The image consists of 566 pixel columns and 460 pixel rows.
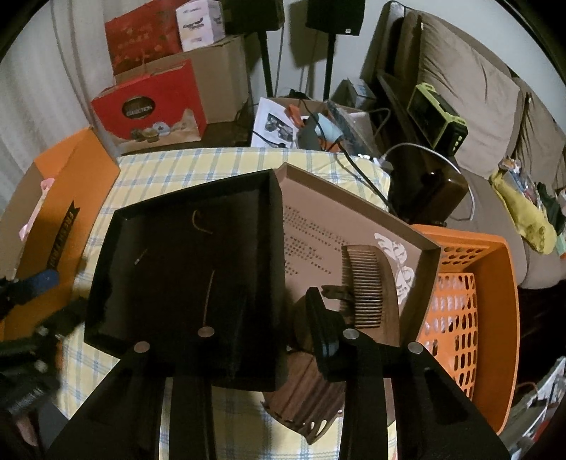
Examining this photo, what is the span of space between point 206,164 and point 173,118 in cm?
38.4

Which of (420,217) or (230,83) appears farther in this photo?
(230,83)

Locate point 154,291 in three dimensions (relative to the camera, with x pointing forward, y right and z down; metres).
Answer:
(0.139, -0.091, 0.042)

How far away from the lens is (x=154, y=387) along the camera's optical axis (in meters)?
0.046

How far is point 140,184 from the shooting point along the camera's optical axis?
0.808 ft

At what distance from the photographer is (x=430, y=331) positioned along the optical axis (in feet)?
0.776

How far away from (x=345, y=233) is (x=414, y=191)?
0.252 m

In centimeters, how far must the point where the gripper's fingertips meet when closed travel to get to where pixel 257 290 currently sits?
1.4

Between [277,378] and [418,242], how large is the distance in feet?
0.603

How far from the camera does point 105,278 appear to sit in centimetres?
16.0

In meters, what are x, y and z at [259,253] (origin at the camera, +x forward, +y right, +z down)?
(0.138, -0.012, 0.012)

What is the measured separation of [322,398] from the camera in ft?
0.384

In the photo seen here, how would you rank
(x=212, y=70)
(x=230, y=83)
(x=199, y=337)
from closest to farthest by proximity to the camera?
(x=199, y=337) < (x=212, y=70) < (x=230, y=83)

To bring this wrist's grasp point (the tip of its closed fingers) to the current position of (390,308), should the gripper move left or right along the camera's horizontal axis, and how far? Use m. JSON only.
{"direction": "right", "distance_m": 0.088}

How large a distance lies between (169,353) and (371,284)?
151mm

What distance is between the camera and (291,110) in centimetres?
55.2

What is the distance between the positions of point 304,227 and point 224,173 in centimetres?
11.7

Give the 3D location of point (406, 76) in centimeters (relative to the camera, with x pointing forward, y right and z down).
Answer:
(50.8, 45.1, -54.9)

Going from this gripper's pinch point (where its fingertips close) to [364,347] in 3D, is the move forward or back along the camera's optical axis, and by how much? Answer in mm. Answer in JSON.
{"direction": "back", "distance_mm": 64}

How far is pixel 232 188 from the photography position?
16.4 cm

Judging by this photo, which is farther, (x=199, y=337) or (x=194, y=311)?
(x=194, y=311)

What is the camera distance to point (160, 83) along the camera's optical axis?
39.0cm

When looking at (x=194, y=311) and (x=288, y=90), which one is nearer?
(x=194, y=311)

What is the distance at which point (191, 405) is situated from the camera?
1.58 inches

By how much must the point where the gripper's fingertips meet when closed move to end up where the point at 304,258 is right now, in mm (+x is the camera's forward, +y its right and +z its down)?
(60, 22, -15)

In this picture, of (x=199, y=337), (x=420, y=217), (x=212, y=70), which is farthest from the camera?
(x=212, y=70)

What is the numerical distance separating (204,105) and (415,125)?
1.861 feet
